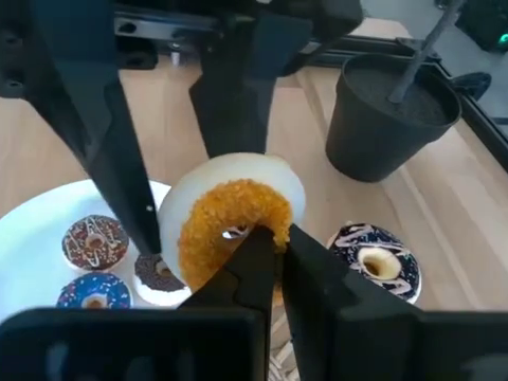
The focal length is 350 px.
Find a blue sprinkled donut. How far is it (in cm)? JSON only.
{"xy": [96, 291], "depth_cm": 23.3}
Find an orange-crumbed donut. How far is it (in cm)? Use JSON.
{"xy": [242, 202], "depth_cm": 9.6}
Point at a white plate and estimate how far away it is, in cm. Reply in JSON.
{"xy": [12, 274], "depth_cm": 24.7}
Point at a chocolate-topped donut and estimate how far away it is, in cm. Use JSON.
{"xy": [94, 239], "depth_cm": 25.8}
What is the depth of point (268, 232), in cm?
10.1
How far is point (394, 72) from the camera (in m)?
0.37
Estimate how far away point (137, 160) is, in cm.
10.6
